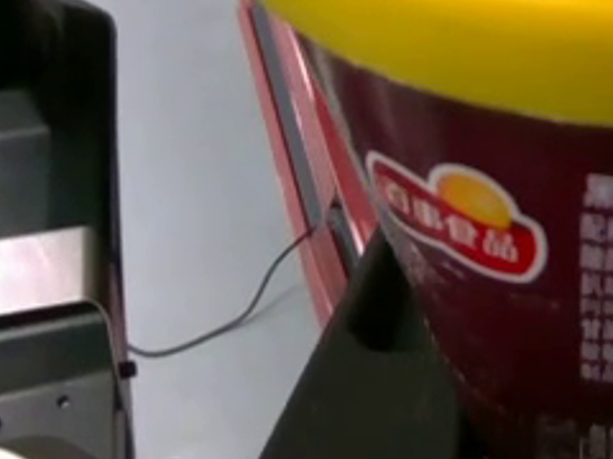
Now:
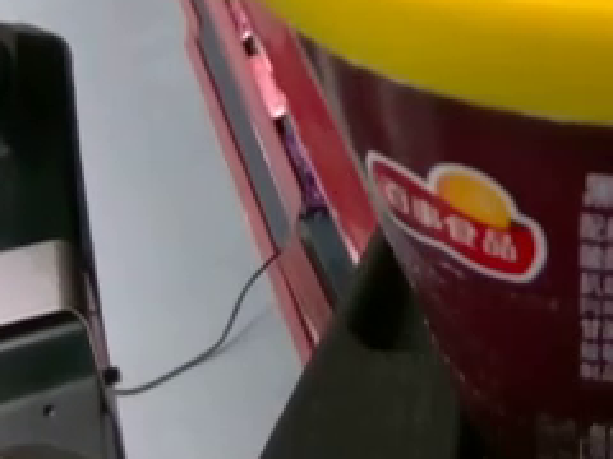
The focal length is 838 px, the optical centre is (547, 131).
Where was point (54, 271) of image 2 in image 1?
[80, 259]
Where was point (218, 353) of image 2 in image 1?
[244, 324]
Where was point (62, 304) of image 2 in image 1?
[84, 295]
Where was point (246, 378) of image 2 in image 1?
[268, 355]
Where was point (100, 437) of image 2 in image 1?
[111, 435]
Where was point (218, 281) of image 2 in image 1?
[249, 255]
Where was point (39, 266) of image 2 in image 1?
[65, 253]
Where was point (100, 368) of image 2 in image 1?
[117, 362]
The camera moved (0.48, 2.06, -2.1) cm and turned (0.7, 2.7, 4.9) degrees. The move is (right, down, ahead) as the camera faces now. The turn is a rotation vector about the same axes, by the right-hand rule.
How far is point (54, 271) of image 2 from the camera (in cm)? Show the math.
Same point in image 1: (80, 259)
Lens distortion: small
With the camera's turn undone = (80, 259) rotated by (-0.7, -2.7, -4.9) degrees = (39, 316)
Disparity in y = 316 - 271 = 45 px
Pixels from centre = 316 - 131 = 185 px
Depth = (focal length * move down - pixels from centre * move ahead) / disparity = (838 * 2.06 - 185 * (-2.1)) / 45 = (1726.28 - (-388.5)) / 45 = 2114.78 / 45 = 47.0 cm
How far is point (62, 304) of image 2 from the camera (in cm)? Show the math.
Same point in image 1: (84, 295)
Lens distortion: small
With the camera's turn undone = (84, 295) rotated by (-0.7, -2.7, -4.9) degrees = (47, 352)
Disparity in y = 352 - 304 = 48 px
Pixels from centre = 352 - 131 = 221 px
Depth = (focal length * move down - pixels from centre * move ahead) / disparity = (838 * 2.06 - 221 * (-2.1)) / 48 = (1726.28 - (-464.1)) / 48 = 2190.38 / 48 = 45.6 cm
